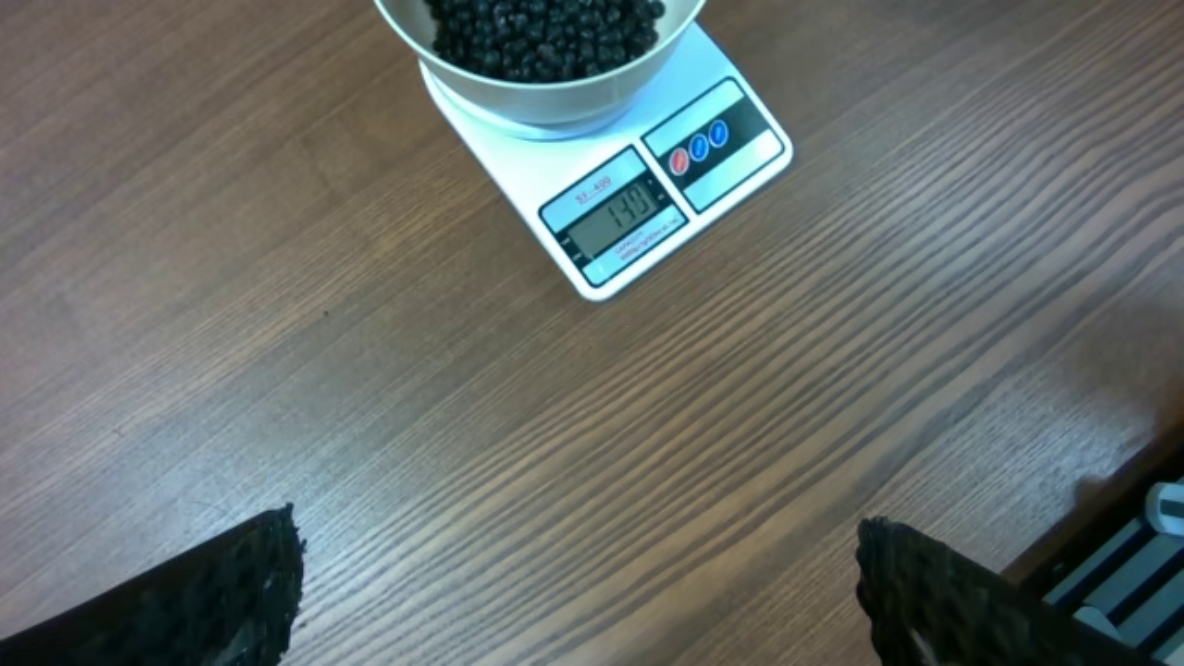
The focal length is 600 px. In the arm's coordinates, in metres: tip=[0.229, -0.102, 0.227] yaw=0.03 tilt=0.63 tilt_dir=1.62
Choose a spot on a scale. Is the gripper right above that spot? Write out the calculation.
Scale: pixel (618, 184)
Where the gripper would land: (599, 473)
Offset right in the image ≈ 0.010 m
Offset up in the image ≈ 0.159 m
Image right, in the arm's axes = (cos(yaw), sin(yaw)) = (cos(0.03), sin(0.03)) = (1.000, 0.030)
Image up, in the arm's axes = (-sin(yaw), cos(yaw)) = (-0.030, 1.000)
Move = offset right × image right + offset up × image up = 0.010 × (1.000, 0.030) + 0.159 × (-0.030, 1.000) = (0.005, 0.159) m
Goal = tip + move = (0.229, -0.102) + (0.005, 0.159) = (0.234, 0.057) m
Distance to move = √(0.005² + 0.159²) = 0.159 m
Lined up (within 0.02 m)? 0.159 ≥ 0.02, so no
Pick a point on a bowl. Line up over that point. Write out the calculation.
Bowl: pixel (565, 102)
Where the gripper would land: (599, 473)
Offset right in the image ≈ -0.017 m
Offset up in the image ≈ 0.169 m
Image right, in the arm's axes = (cos(yaw), sin(yaw)) = (cos(0.03), sin(0.03)) = (1.000, 0.030)
Image up, in the arm's axes = (-sin(yaw), cos(yaw)) = (-0.030, 1.000)
Move = offset right × image right + offset up × image up = -0.017 × (1.000, 0.030) + 0.169 × (-0.030, 1.000) = (-0.022, 0.168) m
Goal = tip + move = (0.229, -0.102) + (-0.022, 0.168) = (0.207, 0.066) m
Distance to move = √((-0.022)² + 0.168²) = 0.169 m
Lined up before the move (within 0.02 m)? 0.169 ≥ 0.02, so no
